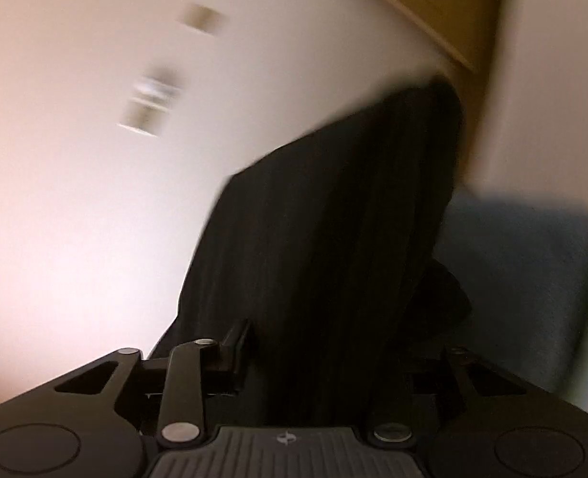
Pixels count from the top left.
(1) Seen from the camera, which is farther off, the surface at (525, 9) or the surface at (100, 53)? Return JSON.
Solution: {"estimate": "surface at (100, 53)"}
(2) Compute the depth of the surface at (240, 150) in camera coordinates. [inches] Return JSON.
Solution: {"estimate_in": 46.8}
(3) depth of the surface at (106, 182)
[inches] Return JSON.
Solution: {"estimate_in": 40.2}
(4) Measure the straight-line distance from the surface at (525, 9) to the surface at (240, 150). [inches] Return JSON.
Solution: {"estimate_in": 38.1}
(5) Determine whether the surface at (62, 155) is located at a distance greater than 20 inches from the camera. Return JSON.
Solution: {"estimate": true}
